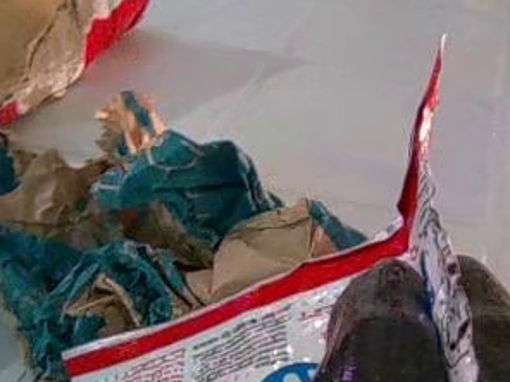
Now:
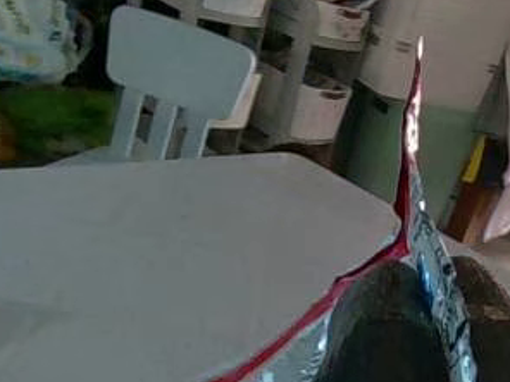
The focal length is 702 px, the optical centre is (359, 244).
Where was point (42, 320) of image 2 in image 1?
[271, 66]
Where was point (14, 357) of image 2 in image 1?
[246, 95]
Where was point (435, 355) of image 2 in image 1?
on the gripper
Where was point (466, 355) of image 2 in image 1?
on the gripper
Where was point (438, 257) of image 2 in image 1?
on the gripper
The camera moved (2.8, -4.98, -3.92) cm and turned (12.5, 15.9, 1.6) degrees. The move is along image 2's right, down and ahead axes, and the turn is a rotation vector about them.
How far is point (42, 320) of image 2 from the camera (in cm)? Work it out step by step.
Match in image 1: (271, 66)
Lens distortion: small
With the camera's turn undone = (271, 66) rotated by (-12.5, -15.9, -1.6) degrees = (63, 222)
Disparity in y = 222 − 320 = -98 px
Pixels from centre = 222 − 244 = -22 px
Depth = (focal length × move down − pixels from centre × move ahead) ÷ disparity = (702 × (-4.98) − (-22) × (-3.92)) ÷ (-98) = (-3495.96 − 86.24) ÷ (-98) = -3582.2 ÷ (-98) = 36.6 cm
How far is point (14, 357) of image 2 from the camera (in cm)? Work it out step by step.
Match in image 1: (246, 95)
Lens distortion: small
With the camera's turn undone = (246, 95) rotated by (-12.5, -15.9, -1.6) degrees = (33, 251)
Disparity in y = 251 − 357 = -106 px
Pixels from centre = 251 − 244 = 7 px
Depth = (focal length × move down − pixels from centre × move ahead) ÷ disparity = (702 × (-4.98) − 7 × (-3.92)) ÷ (-106) = (-3495.96 − (-27.44)) ÷ (-106) = -3468.52 ÷ (-106) = 32.7 cm
